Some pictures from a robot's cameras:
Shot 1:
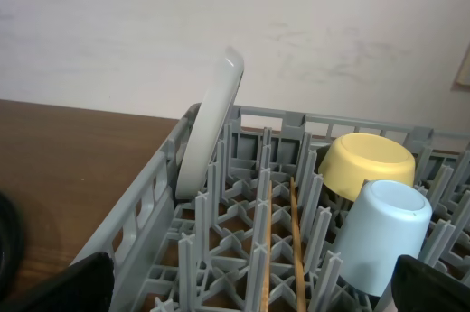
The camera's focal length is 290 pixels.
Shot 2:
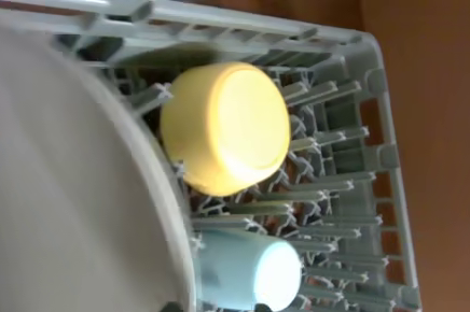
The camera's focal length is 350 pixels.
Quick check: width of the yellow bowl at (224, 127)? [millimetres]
113
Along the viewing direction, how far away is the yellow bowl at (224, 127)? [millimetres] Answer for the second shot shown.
262
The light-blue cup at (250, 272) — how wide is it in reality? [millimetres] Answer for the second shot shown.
83
